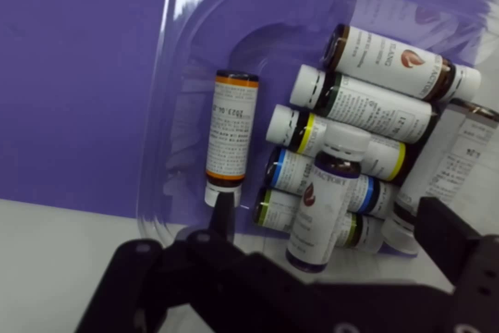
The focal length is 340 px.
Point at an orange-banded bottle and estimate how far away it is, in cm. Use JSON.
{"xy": [236, 83], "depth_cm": 17.5}
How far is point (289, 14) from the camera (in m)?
0.19
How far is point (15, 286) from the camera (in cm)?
25.7
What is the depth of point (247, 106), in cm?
18.1
